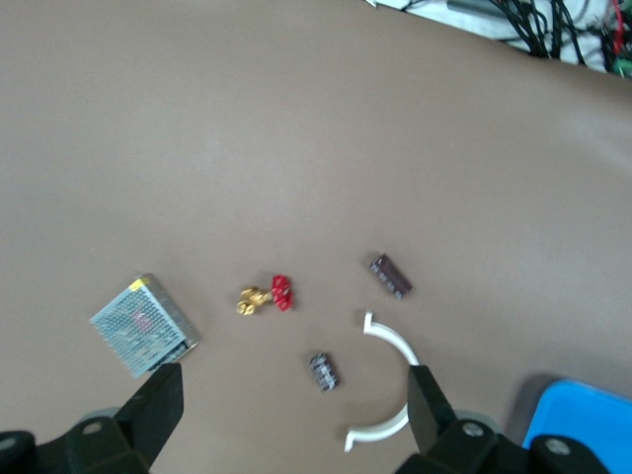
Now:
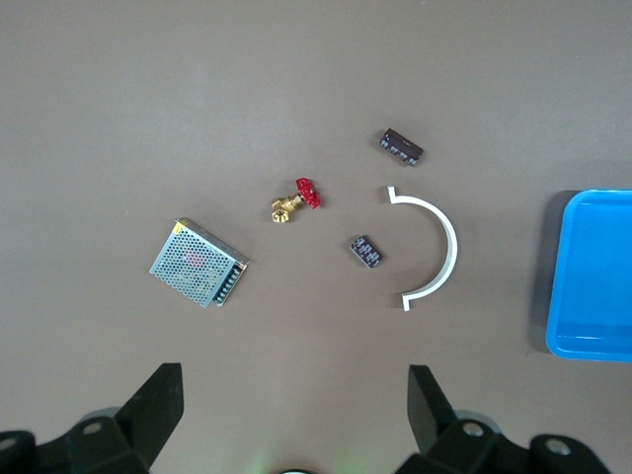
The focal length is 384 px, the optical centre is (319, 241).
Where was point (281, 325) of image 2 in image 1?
[211, 419]
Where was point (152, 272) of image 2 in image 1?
[94, 321]
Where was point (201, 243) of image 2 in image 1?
[156, 308]
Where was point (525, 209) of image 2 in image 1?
[502, 379]
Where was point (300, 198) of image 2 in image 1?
[272, 296]
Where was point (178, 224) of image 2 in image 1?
[138, 281]
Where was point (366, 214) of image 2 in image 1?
[336, 332]
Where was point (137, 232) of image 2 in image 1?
[96, 273]
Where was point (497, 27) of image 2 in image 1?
[517, 189]
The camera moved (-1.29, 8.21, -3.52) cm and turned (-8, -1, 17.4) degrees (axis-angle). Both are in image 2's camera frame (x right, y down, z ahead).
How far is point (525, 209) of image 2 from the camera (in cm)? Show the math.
Same point in image 1: (502, 379)
Lens distortion: small
Corrected for the turn = (502, 379) rotated by (8, 1, -17.4) degrees = (529, 263)
Parallax in y = 263 - 209 = 54 px
Pixels from centre = 263 - 241 = 22 px
Depth = (focal length × move down - pixels from centre × move ahead) / parallax = (384 × 8.21 - 22 × (-3.52)) / 54 = (3152.64 - (-77.44)) / 54 = 3230.08 / 54 = 59.8 cm
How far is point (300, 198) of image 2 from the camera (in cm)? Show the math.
Same point in image 1: (272, 296)
Lens distortion: small
Corrected for the turn = (272, 296) rotated by (8, 1, -17.4) degrees = (290, 253)
Parallax in y = 253 - 198 = 55 px
Pixels from centre = 253 - 241 = 12 px
Depth = (focal length × move down - pixels from centre × move ahead) / parallax = (384 × 8.21 - 12 × (-3.52)) / 55 = (3152.64 - (-42.24)) / 55 = 3194.88 / 55 = 58.1 cm
